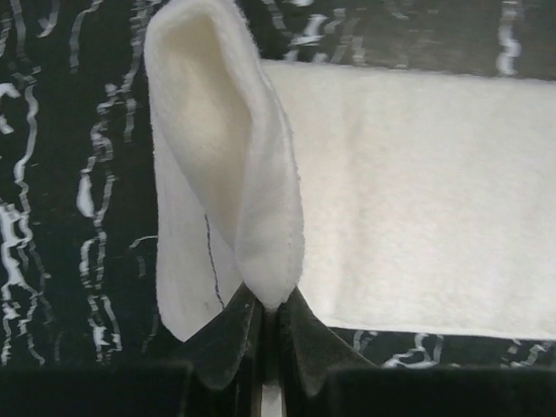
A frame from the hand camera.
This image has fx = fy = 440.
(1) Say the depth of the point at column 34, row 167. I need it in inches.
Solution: 10.8 in
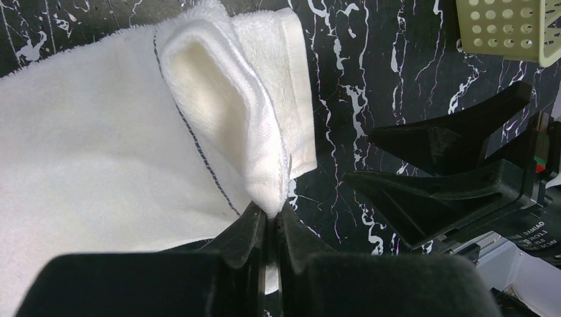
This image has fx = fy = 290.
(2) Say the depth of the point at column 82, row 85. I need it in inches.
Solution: 6.7 in
